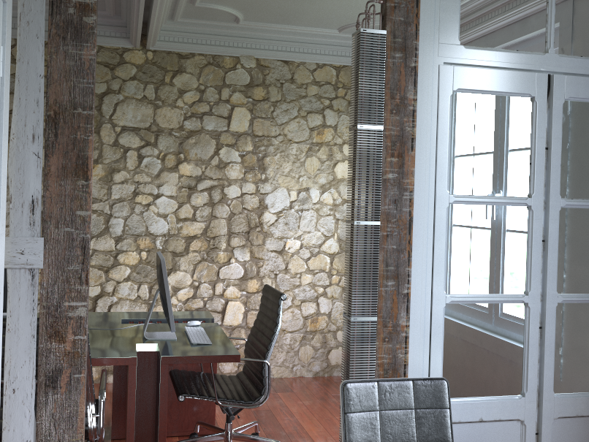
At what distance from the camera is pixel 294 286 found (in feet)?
18.8

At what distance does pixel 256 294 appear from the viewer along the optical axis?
564cm

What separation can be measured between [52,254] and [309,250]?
3447 mm

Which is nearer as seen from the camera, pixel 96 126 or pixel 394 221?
pixel 394 221

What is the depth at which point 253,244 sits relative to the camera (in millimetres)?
5606

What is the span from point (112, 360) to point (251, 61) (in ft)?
10.2

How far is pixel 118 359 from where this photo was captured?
331cm

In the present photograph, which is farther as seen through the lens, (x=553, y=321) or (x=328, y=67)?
(x=328, y=67)

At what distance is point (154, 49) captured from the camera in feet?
17.4

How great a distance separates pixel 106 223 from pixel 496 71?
352 cm

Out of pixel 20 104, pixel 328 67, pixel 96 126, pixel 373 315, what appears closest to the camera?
pixel 20 104

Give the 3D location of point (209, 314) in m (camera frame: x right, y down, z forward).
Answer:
(-0.61, 0.66, 4.60)

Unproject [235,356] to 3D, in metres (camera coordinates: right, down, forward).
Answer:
(-0.31, 0.72, 3.47)

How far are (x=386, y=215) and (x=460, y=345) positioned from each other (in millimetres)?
668

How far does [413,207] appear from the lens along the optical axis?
9.06ft

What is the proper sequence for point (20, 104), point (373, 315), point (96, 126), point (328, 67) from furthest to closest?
1. point (328, 67)
2. point (96, 126)
3. point (373, 315)
4. point (20, 104)

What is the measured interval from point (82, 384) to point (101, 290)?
288 centimetres

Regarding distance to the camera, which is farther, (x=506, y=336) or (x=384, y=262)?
(x=506, y=336)

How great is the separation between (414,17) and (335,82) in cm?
305

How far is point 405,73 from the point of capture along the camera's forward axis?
2716 mm

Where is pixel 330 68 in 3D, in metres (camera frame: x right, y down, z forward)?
(0.32, -1.36, 5.72)

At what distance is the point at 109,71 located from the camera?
5235 mm

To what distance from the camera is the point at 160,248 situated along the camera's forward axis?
5.41m
